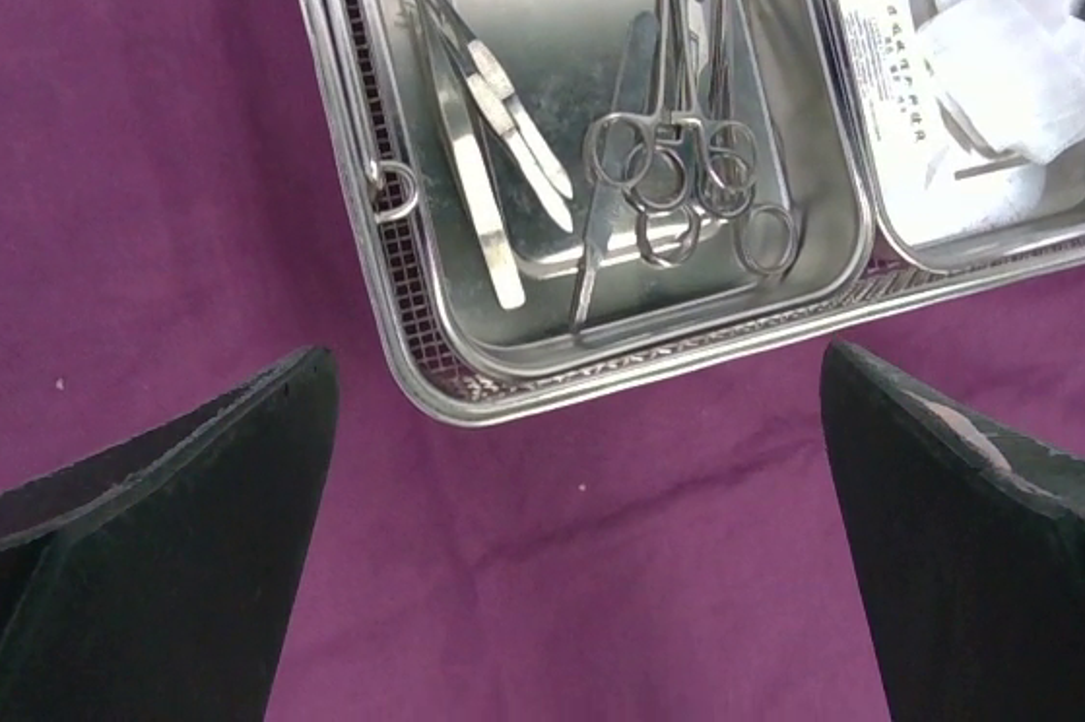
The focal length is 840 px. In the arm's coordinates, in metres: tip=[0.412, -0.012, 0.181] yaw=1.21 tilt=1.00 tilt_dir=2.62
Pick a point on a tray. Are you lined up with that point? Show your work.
Tray: pixel (466, 381)
Going straight down, the gripper lands at: (491, 354)
Offset right in the picture ≈ -0.009 m
Offset up in the picture ≈ -0.008 m
Picture right, in the arm's axes = (cos(yaw), sin(yaw)) = (cos(1.21), sin(1.21)) = (0.353, 0.936)
Picture up, in the arm's axes = (-sin(yaw), cos(yaw)) = (-0.936, 0.353)
Move = offset right * picture right + offset up * picture up = -0.009 * (0.353, 0.936) + (-0.008) * (-0.936, 0.353) = (0.004, -0.011) m
Goal = tip + move = (0.412, -0.012) + (0.004, -0.011) = (0.416, -0.023) m
Distance to move = sqrt(0.004^2 + (-0.011)^2) = 0.012 m
Lined up (within 0.02 m)? 0.012 < 0.02, so yes
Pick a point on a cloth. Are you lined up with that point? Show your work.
Cloth: pixel (49, 235)
Going straight down, the gripper lands at: (491, 354)
Offset right in the picture ≈ -0.142 m
Offset up in the picture ≈ 0.039 m
Picture right, in the arm's axes = (cos(yaw), sin(yaw)) = (cos(1.21), sin(1.21)) = (0.353, 0.936)
Picture up, in the arm's axes = (-sin(yaw), cos(yaw)) = (-0.936, 0.353)
Move = offset right * picture right + offset up * picture up = -0.142 * (0.353, 0.936) + 0.039 * (-0.936, 0.353) = (-0.087, -0.119) m
Goal = tip + move = (0.412, -0.012) + (-0.087, -0.119) = (0.325, -0.131) m
Distance to move = sqrt((-0.087)^2 + (-0.119)^2) = 0.147 m
Lined up (within 0.02 m)? 0.147 >= 0.02, so no
